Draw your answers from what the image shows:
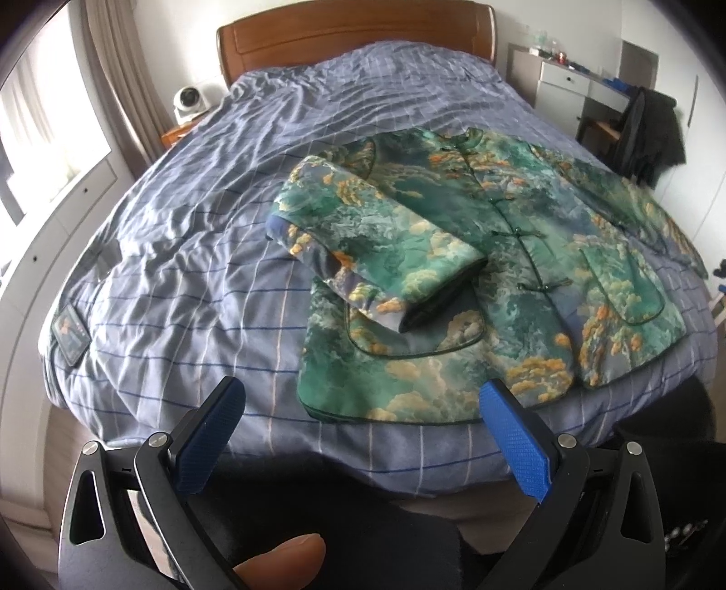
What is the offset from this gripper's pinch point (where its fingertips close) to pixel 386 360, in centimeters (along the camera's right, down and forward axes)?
(2.3, 1.8, 11.7)

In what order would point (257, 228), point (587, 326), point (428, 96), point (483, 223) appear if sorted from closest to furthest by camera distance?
1. point (587, 326)
2. point (483, 223)
3. point (257, 228)
4. point (428, 96)

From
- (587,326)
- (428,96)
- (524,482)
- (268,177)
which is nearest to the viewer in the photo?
(524,482)

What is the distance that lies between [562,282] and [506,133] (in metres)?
0.59

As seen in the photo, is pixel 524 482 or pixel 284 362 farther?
pixel 284 362

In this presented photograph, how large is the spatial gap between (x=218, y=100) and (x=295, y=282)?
7.104 feet

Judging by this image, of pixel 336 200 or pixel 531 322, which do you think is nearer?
pixel 531 322

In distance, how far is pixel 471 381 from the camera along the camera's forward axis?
23.5 centimetres

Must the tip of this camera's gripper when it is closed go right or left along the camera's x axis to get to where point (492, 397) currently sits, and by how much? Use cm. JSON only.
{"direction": "right", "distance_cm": 5.5}

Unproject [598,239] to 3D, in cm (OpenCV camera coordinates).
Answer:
(38.7, -10.0, 32.6)

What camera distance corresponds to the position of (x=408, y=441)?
9.56 inches

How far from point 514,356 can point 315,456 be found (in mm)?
213

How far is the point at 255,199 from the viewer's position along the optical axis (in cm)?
45.8

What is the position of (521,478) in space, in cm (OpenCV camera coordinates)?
(5.4, 5.9, 6.8)

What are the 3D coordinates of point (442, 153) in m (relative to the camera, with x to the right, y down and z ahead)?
(0.164, -0.298, 0.494)

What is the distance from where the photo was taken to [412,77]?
1.05m

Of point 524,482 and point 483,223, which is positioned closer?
point 524,482

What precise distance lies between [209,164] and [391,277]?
648 millimetres

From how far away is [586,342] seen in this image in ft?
0.77

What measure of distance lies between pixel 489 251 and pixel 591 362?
18.3 centimetres

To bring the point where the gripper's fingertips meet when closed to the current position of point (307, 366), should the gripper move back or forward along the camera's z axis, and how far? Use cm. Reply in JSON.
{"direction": "forward", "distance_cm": 11.5}

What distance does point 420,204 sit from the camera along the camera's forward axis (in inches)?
15.15

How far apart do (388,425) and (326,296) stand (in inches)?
5.80

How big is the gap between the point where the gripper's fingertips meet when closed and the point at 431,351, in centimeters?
13.7

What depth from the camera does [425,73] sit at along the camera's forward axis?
1045 mm

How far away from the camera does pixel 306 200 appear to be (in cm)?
35.6

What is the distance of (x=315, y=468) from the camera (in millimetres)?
227
